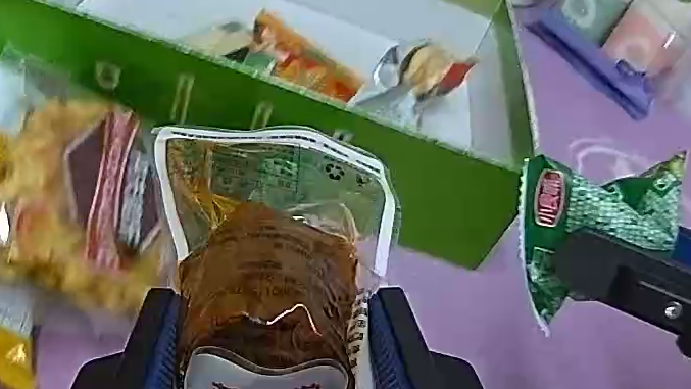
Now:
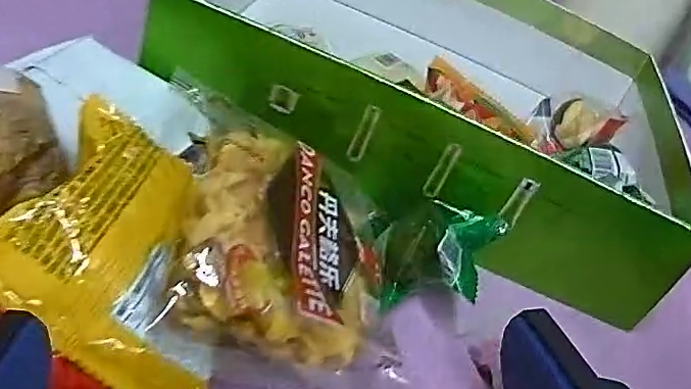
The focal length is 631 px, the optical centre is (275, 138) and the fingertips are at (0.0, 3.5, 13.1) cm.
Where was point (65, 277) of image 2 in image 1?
out of view
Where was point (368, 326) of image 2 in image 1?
[165, 273]
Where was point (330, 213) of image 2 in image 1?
[139, 172]
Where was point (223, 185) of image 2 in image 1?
[26, 152]
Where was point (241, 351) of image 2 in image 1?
[55, 304]
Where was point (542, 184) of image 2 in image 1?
[353, 134]
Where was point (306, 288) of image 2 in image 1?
[97, 242]
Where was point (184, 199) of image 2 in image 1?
[1, 174]
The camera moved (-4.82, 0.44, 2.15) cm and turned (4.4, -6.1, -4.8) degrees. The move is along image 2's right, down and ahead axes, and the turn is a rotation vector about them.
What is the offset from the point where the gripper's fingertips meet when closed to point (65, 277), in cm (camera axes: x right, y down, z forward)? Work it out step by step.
In image 1: out of view, so can't triangulate
Depth ≈ 16.9 cm
Right of the camera ≈ -5.9 cm
Down from the camera ≈ 3.9 cm
Offset = (right, down, depth) − fingertips = (-5.9, 3.9, 16.9) − (0.0, 3.5, 13.1) = (-5.9, 0.4, 3.8) cm
Would the fingertips close on that exact spot? no
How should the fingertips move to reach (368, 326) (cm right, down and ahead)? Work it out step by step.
In image 1: (165, 273)
Lens distortion: small
Without the rotation = (165, 273) rotated by (-4.4, 6.1, 4.8) degrees = (219, 315)
Disparity in x = 219 − 368 = -149 px
Pixels from centre = 219 − 275 = -56 px
Depth = (focal length × move right − pixels from centre × move ahead) / disparity = (631 × (-4.82) − (-56) × 2.15) / (-149) = (-3041.42 − (-120.4)) / (-149) = -2921.02 / (-149) = 19.6 cm
Right of the camera ≈ 3.0 cm
Down from the camera ≈ 6.1 cm
Offset = (right, down, depth) − fingertips = (3.0, 6.1, 19.6) − (0.0, 3.5, 13.1) = (3.0, 2.6, 6.5) cm
Would the fingertips close on that exact spot? no
